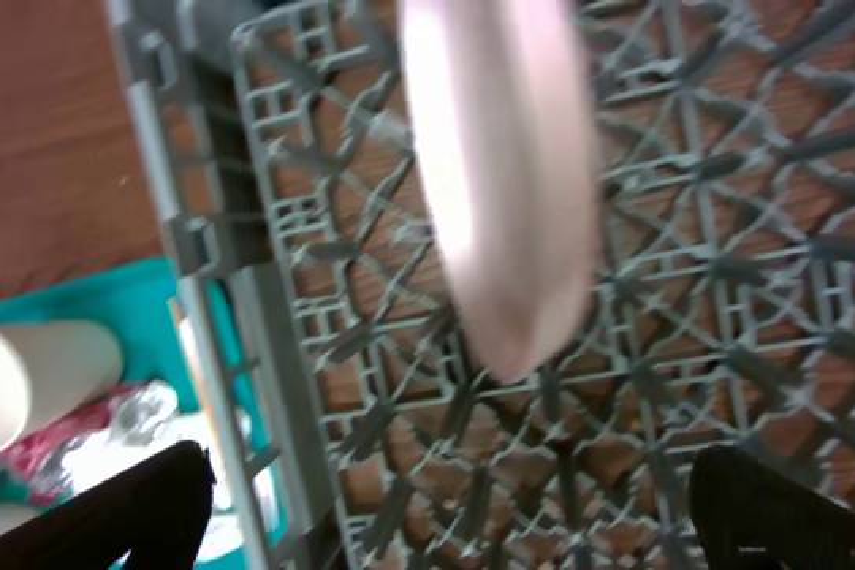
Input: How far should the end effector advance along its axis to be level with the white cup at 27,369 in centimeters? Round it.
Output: 17
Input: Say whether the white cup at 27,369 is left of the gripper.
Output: Yes.
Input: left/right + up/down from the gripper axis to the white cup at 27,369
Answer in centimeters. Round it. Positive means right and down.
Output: [-24, 9]
